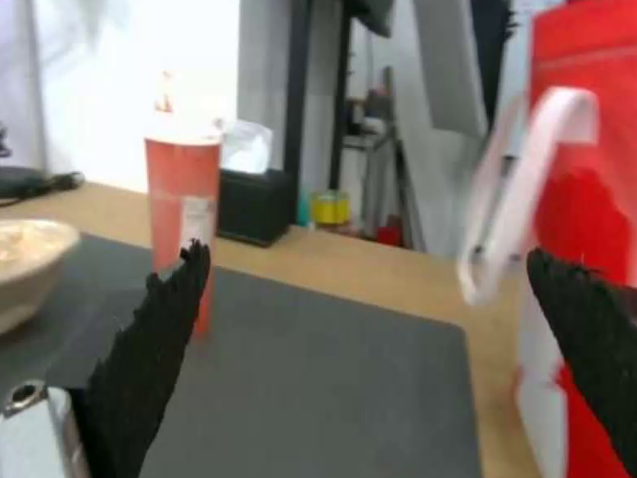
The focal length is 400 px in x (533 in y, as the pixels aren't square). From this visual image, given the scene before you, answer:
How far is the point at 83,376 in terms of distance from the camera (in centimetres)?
7.4

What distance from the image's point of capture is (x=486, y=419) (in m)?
0.398

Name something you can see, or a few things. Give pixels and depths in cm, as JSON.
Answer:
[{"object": "cup", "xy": [182, 203], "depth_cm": 42.2}]

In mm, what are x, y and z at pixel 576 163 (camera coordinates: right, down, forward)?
(152, -34, 227)

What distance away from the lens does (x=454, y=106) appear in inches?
71.84

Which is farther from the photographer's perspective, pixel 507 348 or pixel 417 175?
pixel 417 175

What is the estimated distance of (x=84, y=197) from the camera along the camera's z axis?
2.917 ft

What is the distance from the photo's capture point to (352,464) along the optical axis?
1.098 feet

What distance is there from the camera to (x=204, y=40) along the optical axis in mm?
885

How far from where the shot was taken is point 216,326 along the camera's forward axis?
0.507 m

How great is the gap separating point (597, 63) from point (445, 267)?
22.66 inches

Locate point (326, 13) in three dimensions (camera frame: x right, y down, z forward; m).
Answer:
(0.026, -0.547, 1.303)

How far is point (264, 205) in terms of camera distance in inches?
29.15

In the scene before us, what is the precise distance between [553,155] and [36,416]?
0.267 meters

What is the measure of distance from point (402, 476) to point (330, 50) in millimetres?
1241

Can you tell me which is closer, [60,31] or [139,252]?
[139,252]

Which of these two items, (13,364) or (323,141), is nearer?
(13,364)

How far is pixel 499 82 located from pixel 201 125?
5.733ft
